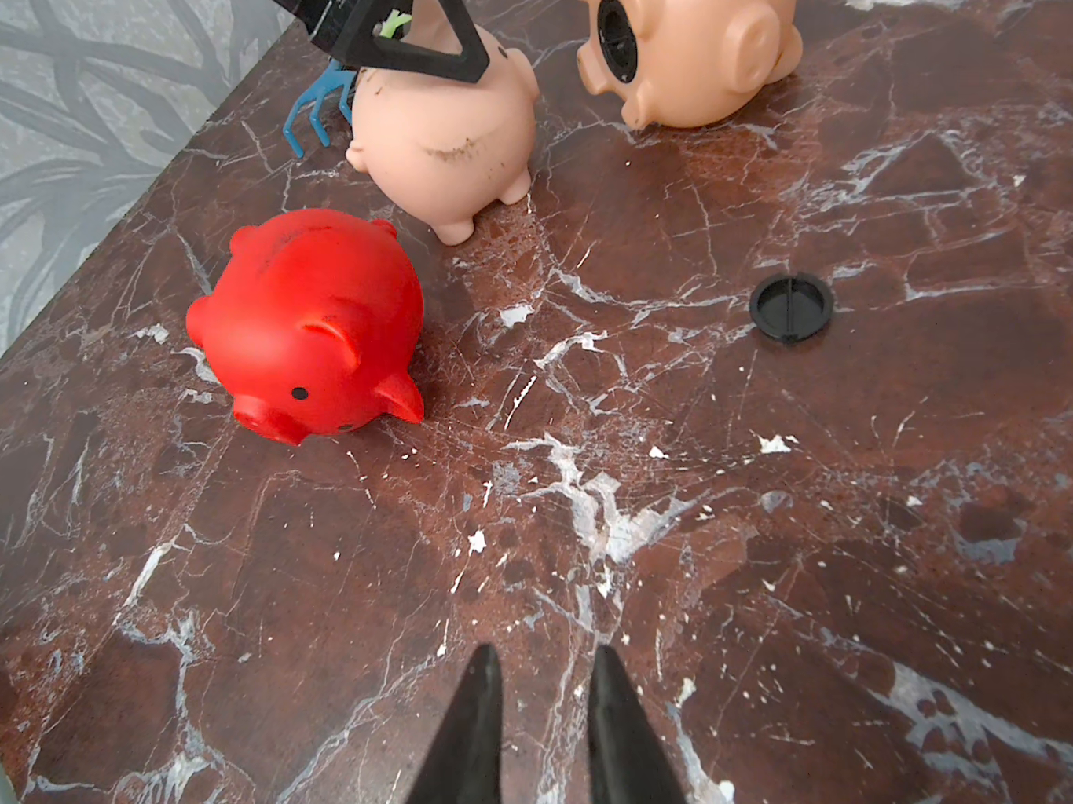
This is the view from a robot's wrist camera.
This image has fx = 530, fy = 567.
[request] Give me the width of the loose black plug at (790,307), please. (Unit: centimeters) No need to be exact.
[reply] 4 cm
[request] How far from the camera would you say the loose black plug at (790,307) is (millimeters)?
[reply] 251 mm
